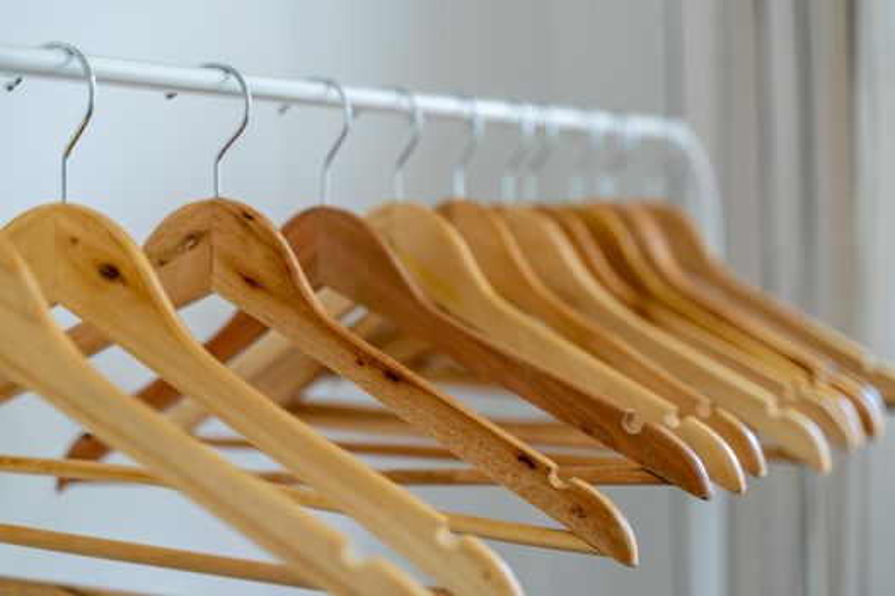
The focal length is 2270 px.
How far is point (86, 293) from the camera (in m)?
1.05
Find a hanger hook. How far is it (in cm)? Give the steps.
Pixel: (86, 114)
Opposite edges: (67, 201), (77, 48)
Size in pixels = √((77 − 67)² + (201 − 48)²) = 153 px
True size ≈ 7.5 cm
Depth = focal length × true size ÷ size in pixels = 2270 × 7.5 ÷ 153 = 111.3 cm
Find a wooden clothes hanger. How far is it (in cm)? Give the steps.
Pixel: (534, 470)
Opposite edges: (186, 220), (631, 542)
Size in pixels = √((631 − 186)² + (542 − 220)²) = 549 px
True size ≈ 25.9 cm
Depth = focal length × true size ÷ size in pixels = 2270 × 25.9 ÷ 549 = 107.1 cm
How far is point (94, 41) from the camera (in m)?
1.53
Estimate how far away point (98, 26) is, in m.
1.53
